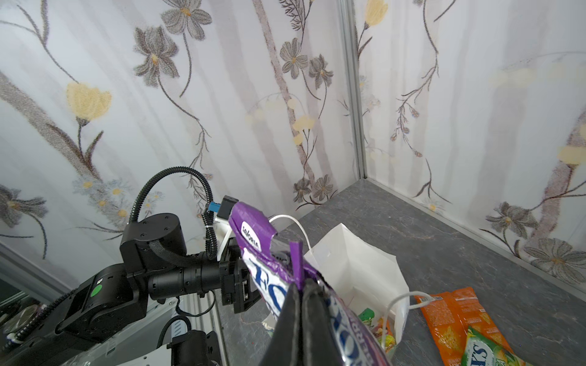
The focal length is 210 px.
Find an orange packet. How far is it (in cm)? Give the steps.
Pixel: (456, 311)
Edges: (434, 339), (489, 316)
Apparent size = √((489 − 434)² + (339 − 316)²) = 60 px
Physical size ≈ 12.2 cm
Distance from the camera = focal length × physical size / apparent size = 210 × 12.2 / 60 = 42.7 cm
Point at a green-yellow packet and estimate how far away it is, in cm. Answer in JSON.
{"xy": [483, 352], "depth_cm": 38.2}
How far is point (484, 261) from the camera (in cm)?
53.8
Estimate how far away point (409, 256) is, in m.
0.597
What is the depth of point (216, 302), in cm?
63.9
